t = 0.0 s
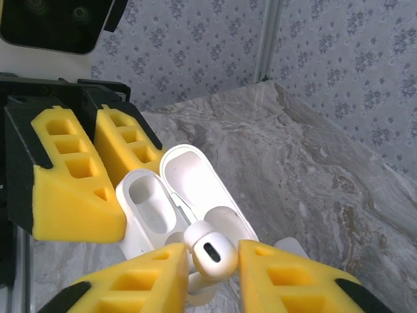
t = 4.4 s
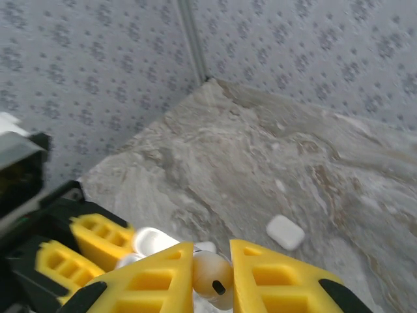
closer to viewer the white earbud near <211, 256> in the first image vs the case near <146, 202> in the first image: The white earbud
